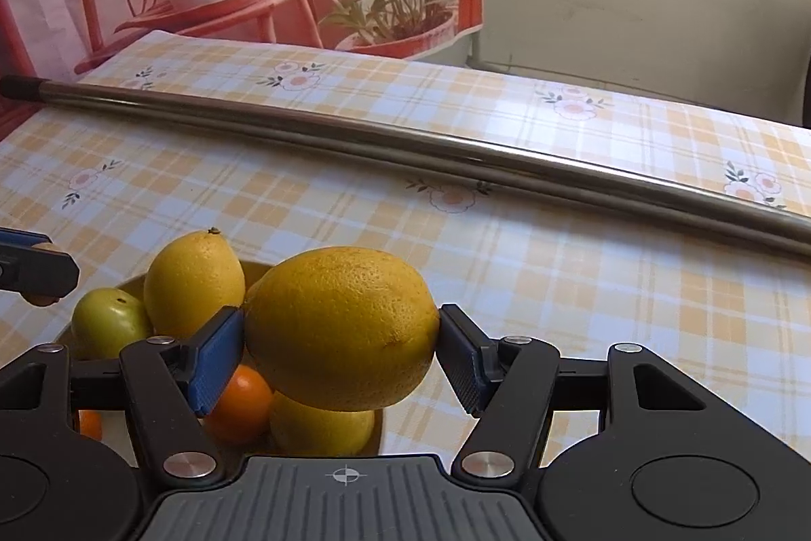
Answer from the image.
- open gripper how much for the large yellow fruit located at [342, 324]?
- ~2.0 inches
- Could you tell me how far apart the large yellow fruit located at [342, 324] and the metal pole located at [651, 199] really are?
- ~10.6 inches
